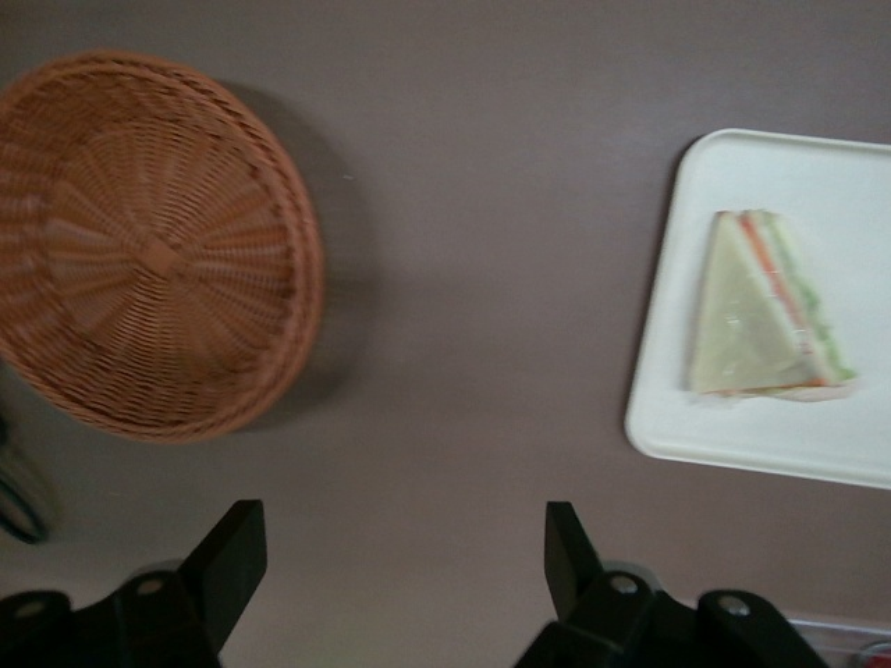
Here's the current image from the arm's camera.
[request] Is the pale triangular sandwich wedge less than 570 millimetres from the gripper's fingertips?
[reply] yep
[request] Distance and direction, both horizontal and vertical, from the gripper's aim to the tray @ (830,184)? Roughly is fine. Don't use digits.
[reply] two hundred ninety-nine millimetres right; one hundred twenty-eight millimetres up
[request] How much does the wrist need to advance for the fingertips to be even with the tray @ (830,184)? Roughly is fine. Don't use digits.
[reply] two hundred sixty-one millimetres
